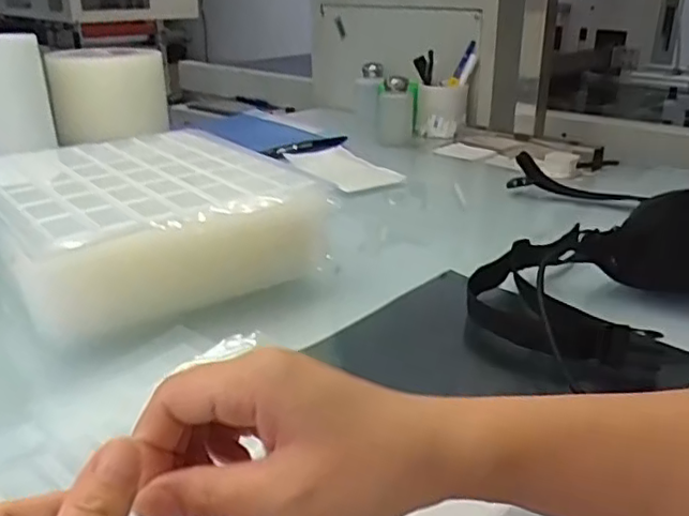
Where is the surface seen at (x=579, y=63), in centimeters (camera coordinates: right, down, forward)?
(58.6, -48.5, 162.4)

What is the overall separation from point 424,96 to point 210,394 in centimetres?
106.3

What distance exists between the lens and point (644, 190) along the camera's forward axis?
98.6cm

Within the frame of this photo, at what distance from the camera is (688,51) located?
4.786ft

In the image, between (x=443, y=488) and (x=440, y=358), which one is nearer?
(x=443, y=488)

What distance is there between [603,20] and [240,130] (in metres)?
1.083

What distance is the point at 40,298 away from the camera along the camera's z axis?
46.2 cm

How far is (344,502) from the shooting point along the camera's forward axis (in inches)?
9.36

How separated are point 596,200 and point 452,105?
0.460 m

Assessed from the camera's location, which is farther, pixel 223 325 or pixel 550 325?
pixel 223 325

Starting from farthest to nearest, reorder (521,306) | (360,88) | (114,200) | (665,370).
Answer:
(360,88), (521,306), (114,200), (665,370)

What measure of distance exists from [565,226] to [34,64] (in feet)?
2.468

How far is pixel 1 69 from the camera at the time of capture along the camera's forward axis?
879mm

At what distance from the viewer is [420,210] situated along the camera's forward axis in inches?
52.71

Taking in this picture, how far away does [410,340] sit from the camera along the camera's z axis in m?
0.530

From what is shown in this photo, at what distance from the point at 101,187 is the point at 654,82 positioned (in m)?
1.423

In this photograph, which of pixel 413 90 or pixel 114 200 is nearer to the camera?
pixel 114 200

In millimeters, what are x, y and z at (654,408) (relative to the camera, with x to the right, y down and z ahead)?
(136, 66, 283)

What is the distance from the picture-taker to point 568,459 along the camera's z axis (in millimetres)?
255

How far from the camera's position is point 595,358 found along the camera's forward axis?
46.5 centimetres

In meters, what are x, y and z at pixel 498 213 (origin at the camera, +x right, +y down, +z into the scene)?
(0.219, -0.063, 0.922)

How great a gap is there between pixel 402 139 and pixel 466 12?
26.1cm

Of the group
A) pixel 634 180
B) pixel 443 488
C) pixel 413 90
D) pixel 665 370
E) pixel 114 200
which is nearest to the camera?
pixel 443 488
